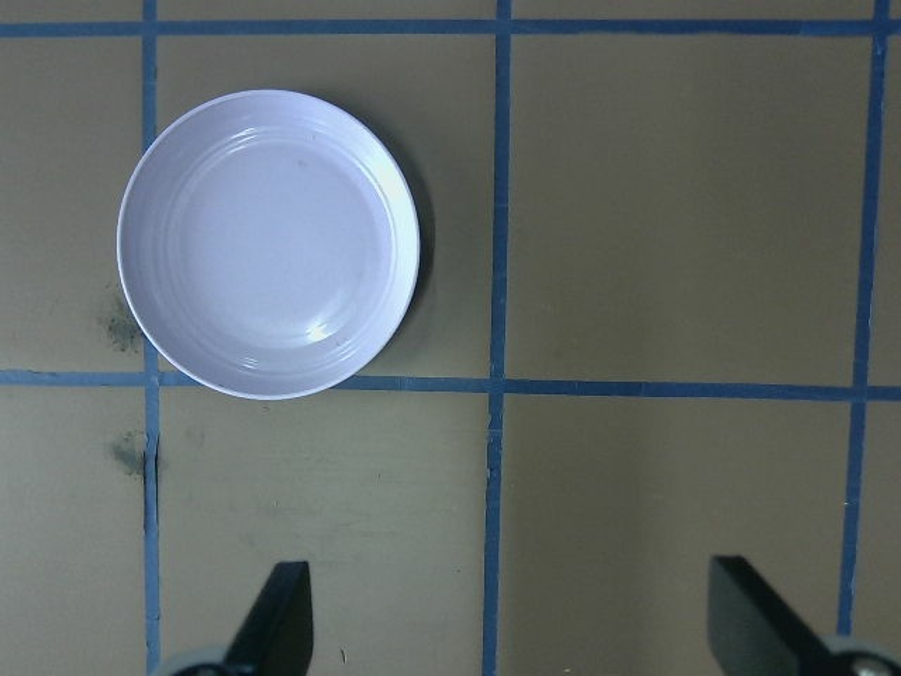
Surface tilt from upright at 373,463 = 90°
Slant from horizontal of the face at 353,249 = 1°
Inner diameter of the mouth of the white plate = 186 millimeters
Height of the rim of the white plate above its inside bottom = 23 millimeters
